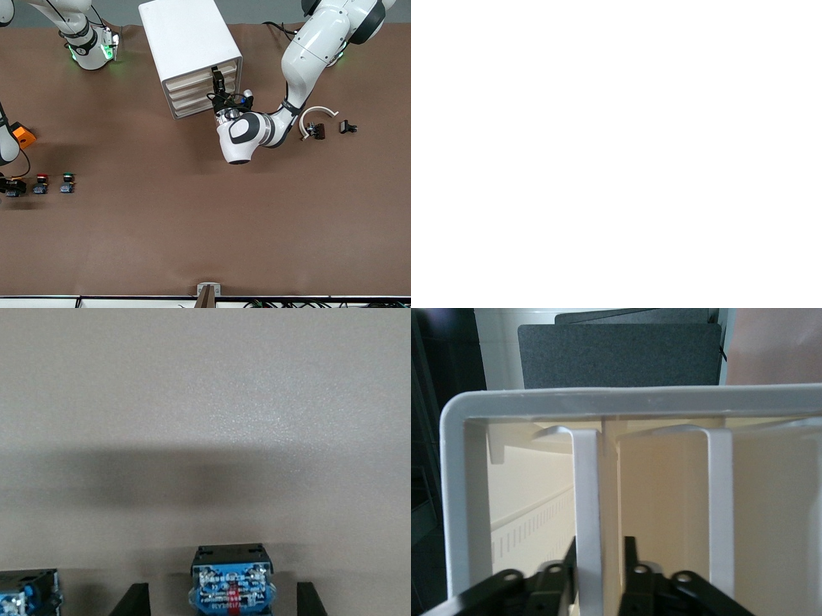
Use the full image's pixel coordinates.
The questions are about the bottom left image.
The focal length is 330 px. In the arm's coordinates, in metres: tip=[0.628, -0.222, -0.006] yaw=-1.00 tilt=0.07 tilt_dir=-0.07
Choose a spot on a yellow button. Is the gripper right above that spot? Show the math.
Yellow button: at (230, 596)
Going straight down, the gripper lands at: (223, 594)
Gap right in the picture ≈ 0.003 m
Gap up in the picture ≈ 0.011 m
Picture right, in the arm's axes = (cos(yaw), sin(yaw)) = (cos(-1.00), sin(-1.00)) = (0.540, -0.841)
Picture up, in the arm's axes = (-sin(yaw), cos(yaw)) = (0.841, 0.540)
Move = gap right · picture right + gap up · picture up = 0.003 · (0.540, -0.841) + 0.011 · (0.841, 0.540) = (0.011, 0.003) m
New position = tip + move = (0.628, -0.222) + (0.011, 0.003) = (0.639, -0.219) m
Distance to move = √(0.011² + 0.003²) = 0.011 m
Lined up (within 0.02 m)? 0.011 < 0.02, so yes
